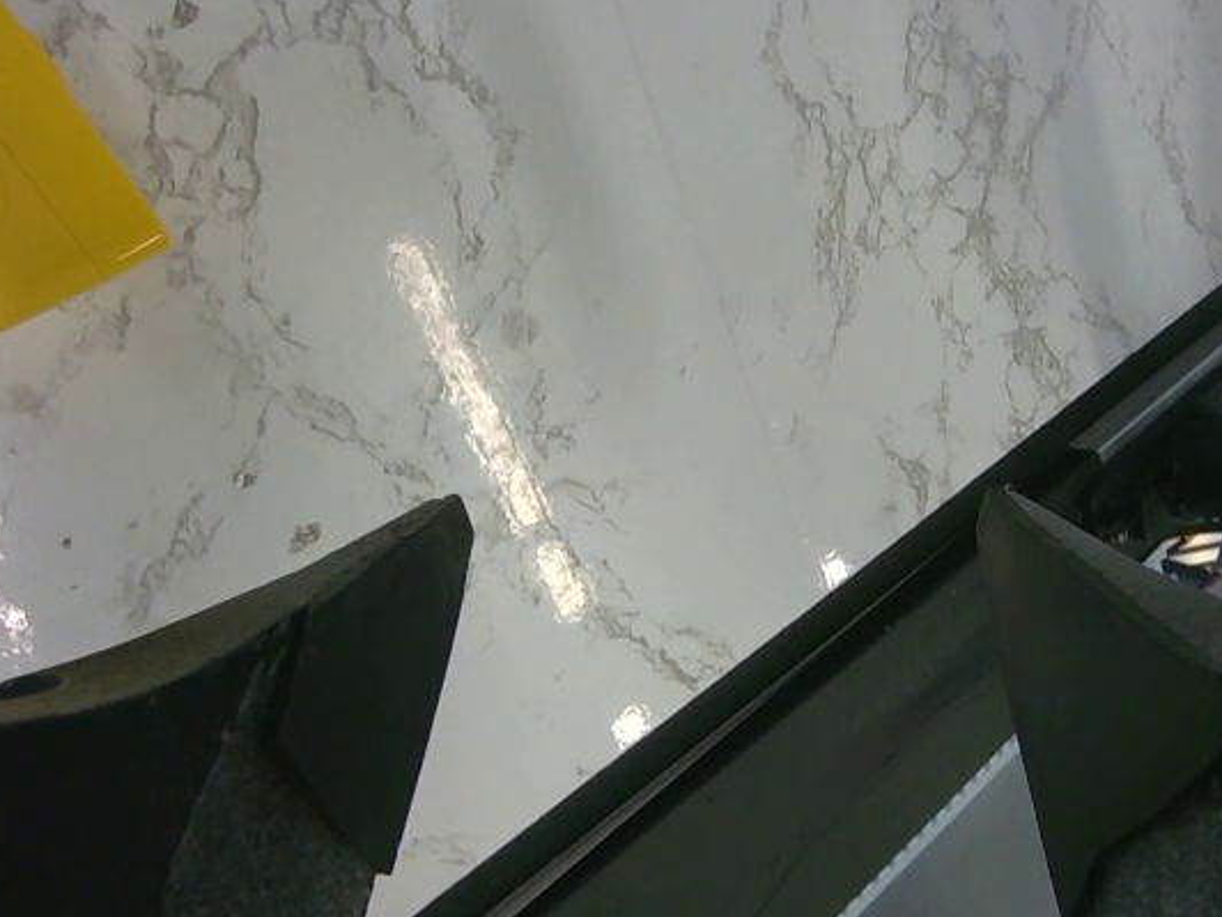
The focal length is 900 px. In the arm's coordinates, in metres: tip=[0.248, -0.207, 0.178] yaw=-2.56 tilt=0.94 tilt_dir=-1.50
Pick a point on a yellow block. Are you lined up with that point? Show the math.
Yellow block: at (65, 217)
Where the gripper would land if it went straight down: (432, 423)
Offset right in the image ≈ -0.090 m
Offset up in the image ≈ 0.054 m
Image right, in the arm's axes = (cos(yaw), sin(yaw)) = (cos(-2.56), sin(-2.56)) = (-0.836, -0.549)
Image up, in the arm's axes = (-sin(yaw), cos(yaw)) = (0.549, -0.836)
Move = offset right × image right + offset up × image up = -0.090 × (-0.836, -0.549) + 0.054 × (0.549, -0.836) = (0.105, 0.004) m
Goal = tip + move = (0.248, -0.207) + (0.105, 0.004) = (0.353, -0.203) m
Length of the move = √(0.105² + 0.004²) = 0.105 m
Lined up (within 0.02 m)? 0.105 ≥ 0.02, so no
